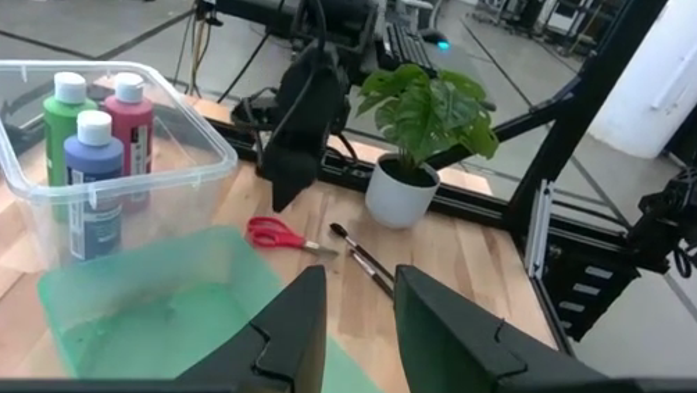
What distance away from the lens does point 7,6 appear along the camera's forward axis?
3229 mm

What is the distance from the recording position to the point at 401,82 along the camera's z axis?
0.60m

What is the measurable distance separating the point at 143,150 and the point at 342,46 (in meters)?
0.25

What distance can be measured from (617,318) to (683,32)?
107.90 inches

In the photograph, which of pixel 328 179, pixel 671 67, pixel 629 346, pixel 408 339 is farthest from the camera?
pixel 671 67

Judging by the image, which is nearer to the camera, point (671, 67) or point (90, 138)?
point (90, 138)

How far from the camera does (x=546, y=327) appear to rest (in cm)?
58.9

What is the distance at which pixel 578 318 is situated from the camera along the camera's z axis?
0.84 metres

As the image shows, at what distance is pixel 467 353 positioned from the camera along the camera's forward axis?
0.07 metres

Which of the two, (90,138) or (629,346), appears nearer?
(90,138)

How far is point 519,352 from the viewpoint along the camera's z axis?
0.215 feet

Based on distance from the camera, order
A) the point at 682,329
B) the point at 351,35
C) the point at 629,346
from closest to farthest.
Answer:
the point at 351,35 < the point at 629,346 < the point at 682,329

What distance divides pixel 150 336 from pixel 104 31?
3651 mm

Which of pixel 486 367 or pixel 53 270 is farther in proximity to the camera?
pixel 53 270

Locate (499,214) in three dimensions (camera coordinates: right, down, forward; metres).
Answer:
(0.254, 0.031, 0.775)

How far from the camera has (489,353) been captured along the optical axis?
0.213 ft

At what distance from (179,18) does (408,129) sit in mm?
4208

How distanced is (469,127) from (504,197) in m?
0.28

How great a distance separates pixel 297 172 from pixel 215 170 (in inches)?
4.25

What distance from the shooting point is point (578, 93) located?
648mm

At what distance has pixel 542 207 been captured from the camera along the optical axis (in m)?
0.71

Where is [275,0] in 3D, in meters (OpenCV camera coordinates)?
(-0.177, -0.473, 1.081)

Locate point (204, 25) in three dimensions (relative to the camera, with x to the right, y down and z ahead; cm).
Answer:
(-38.5, -45.8, 118.6)
